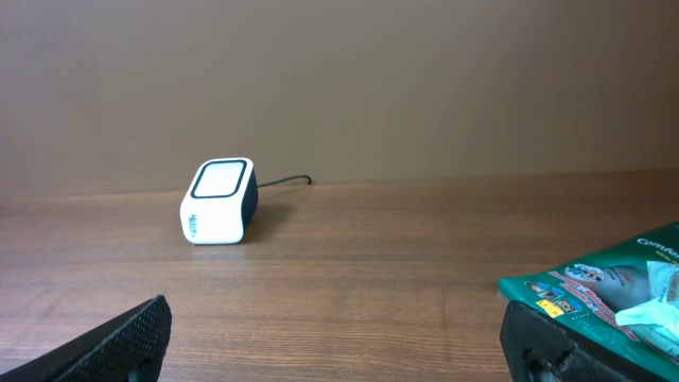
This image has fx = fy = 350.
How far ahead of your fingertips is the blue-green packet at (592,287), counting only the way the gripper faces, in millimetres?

193

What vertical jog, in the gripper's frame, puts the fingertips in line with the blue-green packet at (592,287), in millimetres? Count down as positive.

153

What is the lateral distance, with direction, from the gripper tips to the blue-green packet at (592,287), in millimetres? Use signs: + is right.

249

